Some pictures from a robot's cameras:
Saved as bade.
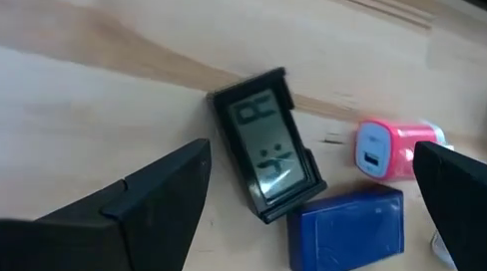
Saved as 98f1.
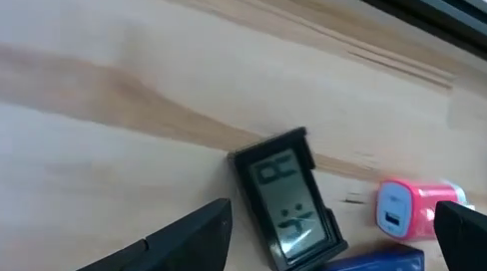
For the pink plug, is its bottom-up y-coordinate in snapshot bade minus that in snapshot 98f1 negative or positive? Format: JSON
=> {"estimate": "positive"}
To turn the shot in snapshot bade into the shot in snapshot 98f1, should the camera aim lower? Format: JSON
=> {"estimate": "no"}
